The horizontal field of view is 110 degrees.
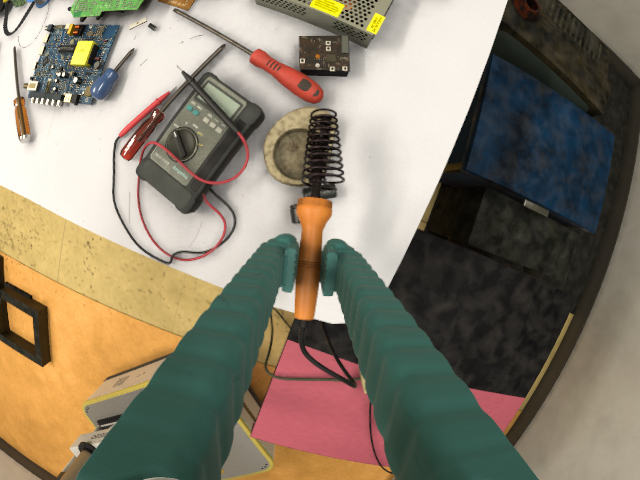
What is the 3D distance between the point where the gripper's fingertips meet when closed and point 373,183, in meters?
0.153

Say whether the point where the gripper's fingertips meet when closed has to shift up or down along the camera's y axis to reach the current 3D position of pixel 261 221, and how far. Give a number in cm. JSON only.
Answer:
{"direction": "up", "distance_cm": 4.4}

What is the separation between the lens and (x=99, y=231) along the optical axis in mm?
395

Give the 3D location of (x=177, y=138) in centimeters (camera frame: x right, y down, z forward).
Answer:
(-16.1, -11.4, 33.9)

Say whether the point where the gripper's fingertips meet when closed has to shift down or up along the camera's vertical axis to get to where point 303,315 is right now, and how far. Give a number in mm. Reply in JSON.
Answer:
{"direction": "down", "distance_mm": 47}

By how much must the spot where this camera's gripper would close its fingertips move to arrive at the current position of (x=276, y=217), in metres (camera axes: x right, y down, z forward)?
(-0.043, -0.049, 0.099)

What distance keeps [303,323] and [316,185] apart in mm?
129

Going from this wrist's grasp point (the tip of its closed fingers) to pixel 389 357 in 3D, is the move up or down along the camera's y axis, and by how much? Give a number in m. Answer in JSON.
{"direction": "down", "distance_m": 0.020}

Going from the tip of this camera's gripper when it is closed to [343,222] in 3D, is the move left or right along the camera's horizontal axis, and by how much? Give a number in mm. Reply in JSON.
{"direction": "right", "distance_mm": 38}

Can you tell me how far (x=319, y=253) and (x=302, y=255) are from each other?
0.051 ft

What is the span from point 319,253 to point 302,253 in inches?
0.61

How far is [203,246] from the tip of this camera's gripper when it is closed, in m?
0.172

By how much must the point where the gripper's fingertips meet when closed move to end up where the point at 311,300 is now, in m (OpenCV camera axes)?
(0.002, 0.033, -0.006)

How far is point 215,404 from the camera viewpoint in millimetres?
76

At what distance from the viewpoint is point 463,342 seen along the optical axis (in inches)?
28.46

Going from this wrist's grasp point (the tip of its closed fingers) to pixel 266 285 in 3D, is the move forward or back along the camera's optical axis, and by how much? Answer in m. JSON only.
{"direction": "back", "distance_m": 0.124}

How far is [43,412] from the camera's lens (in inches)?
49.82

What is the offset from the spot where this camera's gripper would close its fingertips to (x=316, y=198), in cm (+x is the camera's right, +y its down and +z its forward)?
(0.7, -5.9, -0.6)

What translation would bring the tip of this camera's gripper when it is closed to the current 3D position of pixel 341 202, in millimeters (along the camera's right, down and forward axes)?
(36, -67, 100)

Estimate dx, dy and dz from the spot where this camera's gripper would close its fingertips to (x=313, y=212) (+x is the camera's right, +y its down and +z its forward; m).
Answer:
(0.004, -0.046, -0.007)
